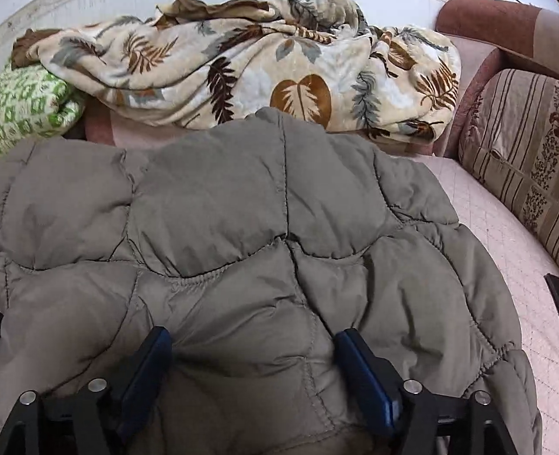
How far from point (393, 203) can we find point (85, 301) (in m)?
0.169

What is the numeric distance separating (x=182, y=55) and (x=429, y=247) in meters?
0.515

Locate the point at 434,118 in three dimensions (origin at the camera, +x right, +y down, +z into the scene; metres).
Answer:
(0.316, -0.229, 0.445)

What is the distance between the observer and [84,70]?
1.115 ft

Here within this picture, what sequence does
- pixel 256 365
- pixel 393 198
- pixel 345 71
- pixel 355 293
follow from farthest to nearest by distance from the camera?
1. pixel 345 71
2. pixel 393 198
3. pixel 355 293
4. pixel 256 365

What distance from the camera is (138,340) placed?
97 millimetres

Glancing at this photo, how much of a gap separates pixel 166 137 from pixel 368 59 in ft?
1.426

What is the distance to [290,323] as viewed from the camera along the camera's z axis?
0.099 metres

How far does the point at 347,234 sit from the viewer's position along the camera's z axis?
4.91 inches

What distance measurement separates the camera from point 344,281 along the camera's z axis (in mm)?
116

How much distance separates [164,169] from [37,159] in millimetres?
89

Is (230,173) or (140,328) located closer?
(140,328)

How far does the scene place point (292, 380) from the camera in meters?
0.083

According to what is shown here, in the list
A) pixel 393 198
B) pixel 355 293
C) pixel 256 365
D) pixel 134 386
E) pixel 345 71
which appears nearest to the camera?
pixel 134 386

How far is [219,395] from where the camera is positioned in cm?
8.0

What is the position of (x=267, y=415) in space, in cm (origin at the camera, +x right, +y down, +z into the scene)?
(-0.3, 6.2, 7.2)

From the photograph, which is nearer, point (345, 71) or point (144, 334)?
point (144, 334)

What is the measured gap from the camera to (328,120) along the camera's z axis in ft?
1.447

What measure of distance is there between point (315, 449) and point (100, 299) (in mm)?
109

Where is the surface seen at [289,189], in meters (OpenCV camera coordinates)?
(0.004, -0.017, 0.122)

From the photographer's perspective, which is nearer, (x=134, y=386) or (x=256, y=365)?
(x=134, y=386)

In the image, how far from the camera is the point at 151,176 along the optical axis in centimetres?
13.5

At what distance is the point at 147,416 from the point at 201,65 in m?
0.519
